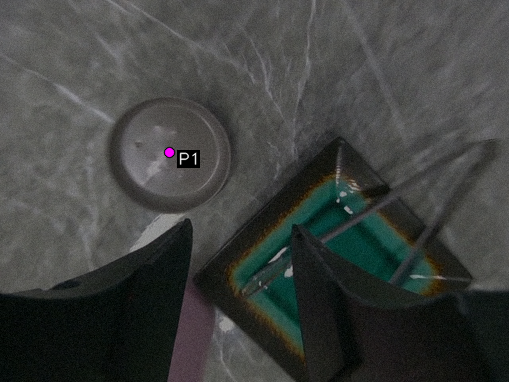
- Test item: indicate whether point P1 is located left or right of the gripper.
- left
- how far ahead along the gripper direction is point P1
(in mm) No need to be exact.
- roughly 150 mm
